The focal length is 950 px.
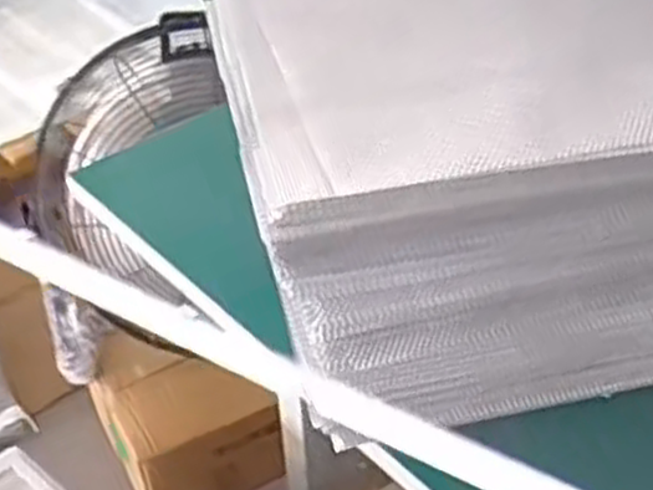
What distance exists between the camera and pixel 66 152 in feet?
3.85

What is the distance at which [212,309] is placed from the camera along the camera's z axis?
0.72 meters

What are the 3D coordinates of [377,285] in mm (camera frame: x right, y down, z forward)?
(30, 24, 551)

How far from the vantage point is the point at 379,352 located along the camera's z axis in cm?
56.9

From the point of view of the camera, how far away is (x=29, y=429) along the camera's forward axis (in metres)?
1.47

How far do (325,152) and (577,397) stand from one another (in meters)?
0.26

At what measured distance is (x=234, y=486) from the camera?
1.39 metres

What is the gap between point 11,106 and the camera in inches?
76.53

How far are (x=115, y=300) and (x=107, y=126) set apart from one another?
0.72 metres

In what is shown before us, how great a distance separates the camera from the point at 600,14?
0.65 metres

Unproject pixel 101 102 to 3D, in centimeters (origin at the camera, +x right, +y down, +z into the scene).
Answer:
(-25.8, -16.0, 116.3)

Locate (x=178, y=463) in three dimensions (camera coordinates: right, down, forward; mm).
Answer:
(-210, 311, 1349)

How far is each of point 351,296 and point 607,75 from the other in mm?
222

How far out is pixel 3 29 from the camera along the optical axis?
2.07 metres

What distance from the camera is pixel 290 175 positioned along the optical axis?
0.51 m
